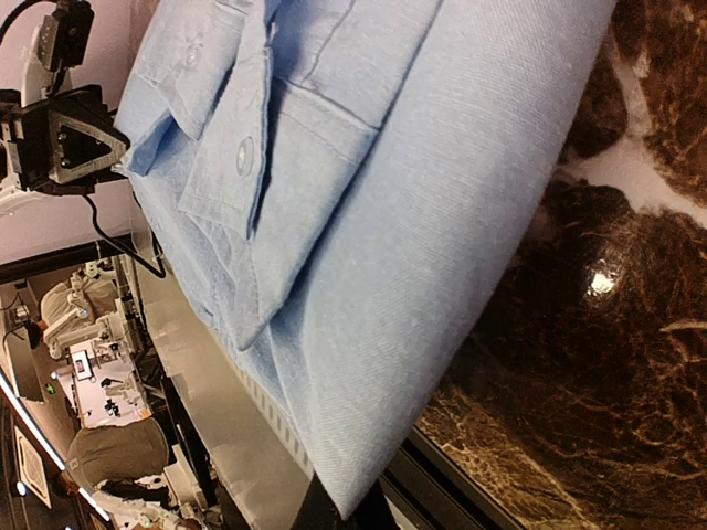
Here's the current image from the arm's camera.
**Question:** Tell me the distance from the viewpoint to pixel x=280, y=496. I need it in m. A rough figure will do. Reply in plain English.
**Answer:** The distance from the camera to pixel x=280, y=496 is 0.30 m.

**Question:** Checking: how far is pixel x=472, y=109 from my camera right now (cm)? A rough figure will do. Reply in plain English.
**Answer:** The distance between the lens and pixel x=472, y=109 is 6 cm.

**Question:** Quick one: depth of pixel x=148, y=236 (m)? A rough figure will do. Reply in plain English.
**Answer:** Along the camera's viewing axis, pixel x=148, y=236 is 0.50 m out.

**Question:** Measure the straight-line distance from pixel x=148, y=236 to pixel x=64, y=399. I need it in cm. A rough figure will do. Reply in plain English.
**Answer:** Pixel x=148, y=236 and pixel x=64, y=399 are 456 cm apart.

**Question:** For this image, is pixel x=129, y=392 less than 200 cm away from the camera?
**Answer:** Nope.

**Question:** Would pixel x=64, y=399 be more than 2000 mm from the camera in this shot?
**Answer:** Yep.

